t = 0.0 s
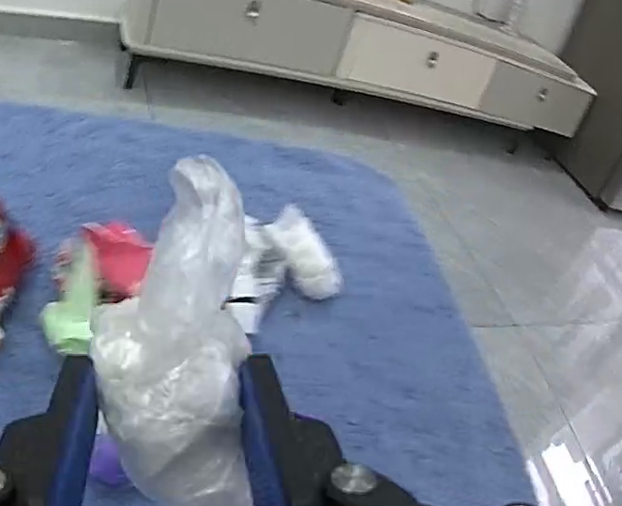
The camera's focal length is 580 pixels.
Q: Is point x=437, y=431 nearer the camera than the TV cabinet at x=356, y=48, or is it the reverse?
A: Point x=437, y=431.
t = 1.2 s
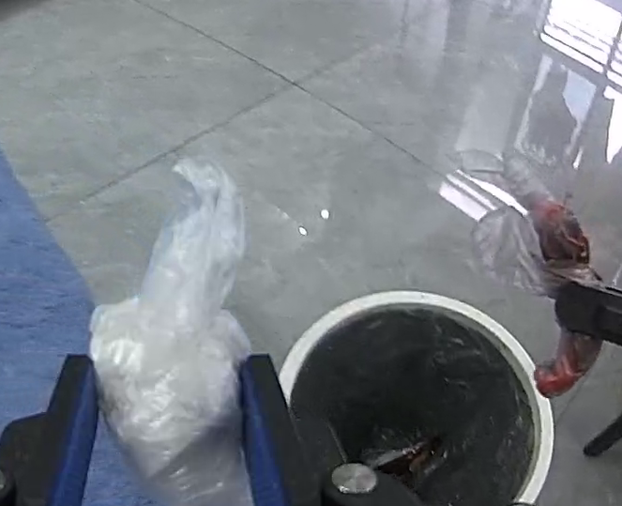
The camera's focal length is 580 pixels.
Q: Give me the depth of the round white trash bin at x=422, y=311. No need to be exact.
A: 0.5 m.
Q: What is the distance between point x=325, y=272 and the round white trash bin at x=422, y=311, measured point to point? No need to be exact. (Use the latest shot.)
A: 0.4 m.
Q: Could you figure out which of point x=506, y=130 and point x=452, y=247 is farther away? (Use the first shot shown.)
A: Point x=506, y=130.
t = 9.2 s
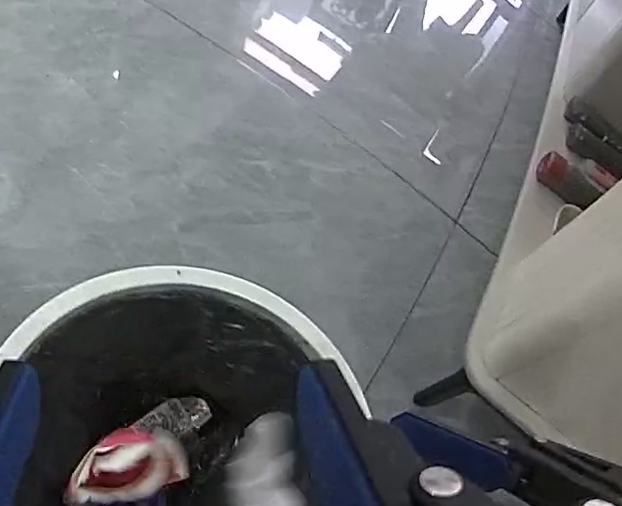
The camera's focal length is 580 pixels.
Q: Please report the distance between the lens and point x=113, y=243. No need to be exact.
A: 0.6 m.
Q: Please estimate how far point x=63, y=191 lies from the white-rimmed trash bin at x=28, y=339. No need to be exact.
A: 0.4 m.
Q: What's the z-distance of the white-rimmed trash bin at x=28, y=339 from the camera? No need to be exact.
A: 0.3 m.
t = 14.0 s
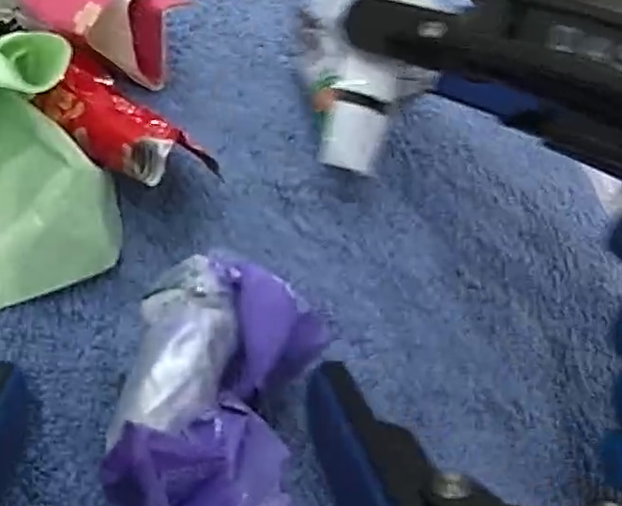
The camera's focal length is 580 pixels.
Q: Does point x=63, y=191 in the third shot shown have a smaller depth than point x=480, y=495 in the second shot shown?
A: No.
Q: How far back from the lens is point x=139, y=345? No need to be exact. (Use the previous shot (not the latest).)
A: 0.4 m.
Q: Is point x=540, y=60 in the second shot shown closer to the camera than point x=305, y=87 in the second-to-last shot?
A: No.
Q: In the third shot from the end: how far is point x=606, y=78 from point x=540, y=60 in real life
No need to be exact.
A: 0.2 m.
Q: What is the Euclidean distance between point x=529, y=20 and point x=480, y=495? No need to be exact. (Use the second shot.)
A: 1.5 m.
